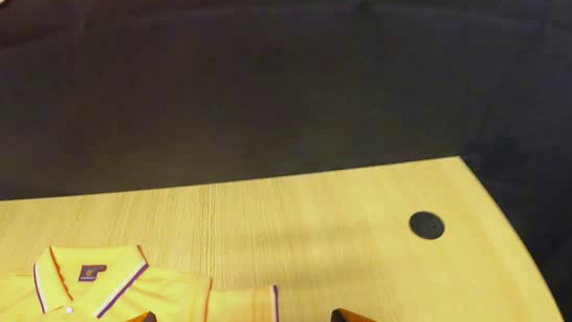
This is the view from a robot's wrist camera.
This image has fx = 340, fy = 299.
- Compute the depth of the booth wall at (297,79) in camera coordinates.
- It's about 15.7 inches away.
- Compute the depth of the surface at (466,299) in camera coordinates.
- It's about 11.9 inches away.
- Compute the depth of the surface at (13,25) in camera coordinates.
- It's about 10.8 inches away.
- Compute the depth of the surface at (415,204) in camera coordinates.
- It's about 17.2 inches away.
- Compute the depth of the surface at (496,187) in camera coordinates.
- It's about 20.4 inches away.
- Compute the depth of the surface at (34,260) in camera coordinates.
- It's about 14.1 inches away.
